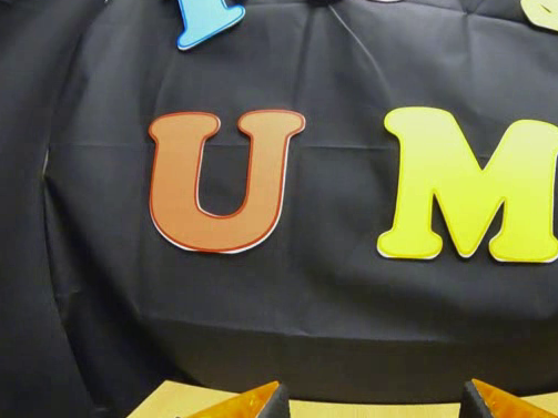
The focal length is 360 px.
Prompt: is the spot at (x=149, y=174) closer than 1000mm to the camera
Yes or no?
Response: yes

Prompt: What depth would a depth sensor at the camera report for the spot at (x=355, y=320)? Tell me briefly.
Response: Roughly 514mm.

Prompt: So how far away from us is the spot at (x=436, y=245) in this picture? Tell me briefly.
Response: The camera is 500mm from the spot at (x=436, y=245).

